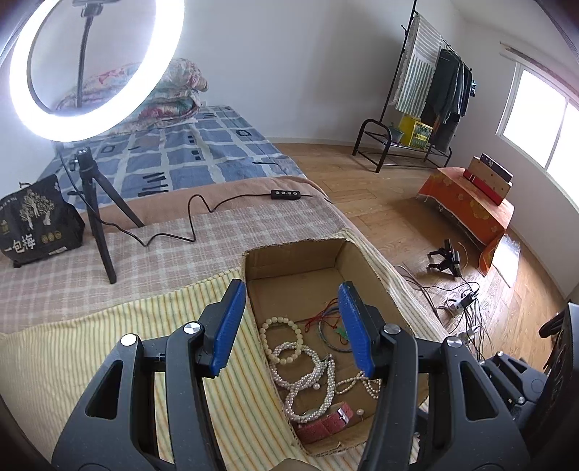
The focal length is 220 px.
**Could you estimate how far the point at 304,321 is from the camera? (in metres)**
Somewhere near 0.282 metres.

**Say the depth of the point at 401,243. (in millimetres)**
It's roughly 1019 millimetres from the lens.

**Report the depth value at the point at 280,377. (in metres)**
0.214 metres from the camera.

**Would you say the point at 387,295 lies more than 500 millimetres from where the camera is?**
No.

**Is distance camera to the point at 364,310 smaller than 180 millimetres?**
Yes.

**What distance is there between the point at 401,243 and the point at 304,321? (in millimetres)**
About 914 millimetres.

